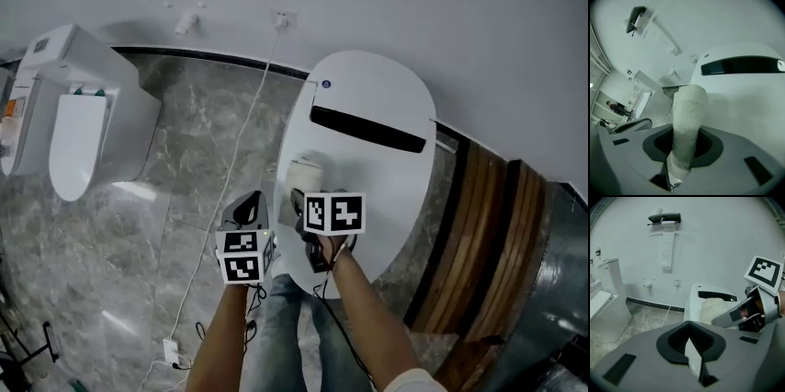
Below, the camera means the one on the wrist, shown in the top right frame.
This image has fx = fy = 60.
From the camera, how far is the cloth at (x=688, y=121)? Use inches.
Around 2.9 in.
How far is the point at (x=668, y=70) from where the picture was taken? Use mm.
Around 716 mm.
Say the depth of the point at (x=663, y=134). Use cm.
Around 6.0 cm.
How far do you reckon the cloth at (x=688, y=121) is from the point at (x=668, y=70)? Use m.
Around 0.802 m.
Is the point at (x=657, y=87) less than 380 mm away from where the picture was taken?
No.
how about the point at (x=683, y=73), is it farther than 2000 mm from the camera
No.
